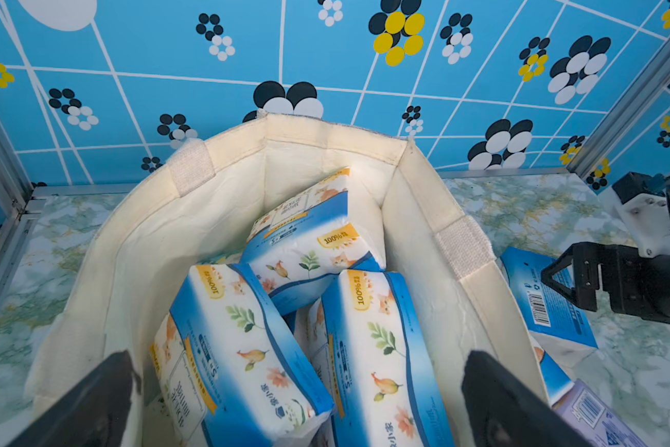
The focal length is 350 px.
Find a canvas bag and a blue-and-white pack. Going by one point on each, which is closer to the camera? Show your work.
Canvas bag: at (188, 215), depth ≈ 31.2 cm
Blue-and-white pack: at (249, 404), depth ≈ 21.5 cm
Comparison: 21.5 < 31.2
Closer to the camera: blue-and-white pack
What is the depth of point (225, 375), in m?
0.230
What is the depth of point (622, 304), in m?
0.347
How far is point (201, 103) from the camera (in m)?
0.580
